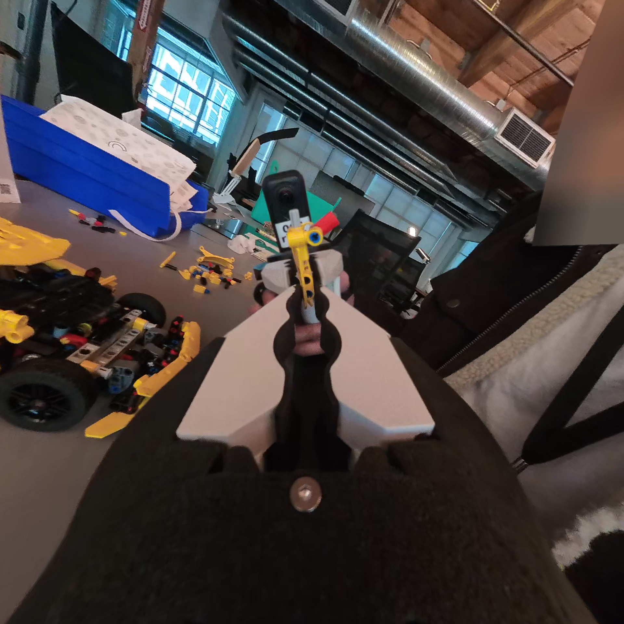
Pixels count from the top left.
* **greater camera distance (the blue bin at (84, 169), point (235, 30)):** Point (235, 30)
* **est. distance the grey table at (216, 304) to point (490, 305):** 35.0 cm
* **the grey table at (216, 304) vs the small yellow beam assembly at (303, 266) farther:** The grey table
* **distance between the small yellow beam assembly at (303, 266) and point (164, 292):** 27.7 cm
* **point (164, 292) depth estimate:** 33.9 cm
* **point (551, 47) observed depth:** 270.4 cm
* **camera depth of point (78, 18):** 368.2 cm
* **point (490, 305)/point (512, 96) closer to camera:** Point (490, 305)
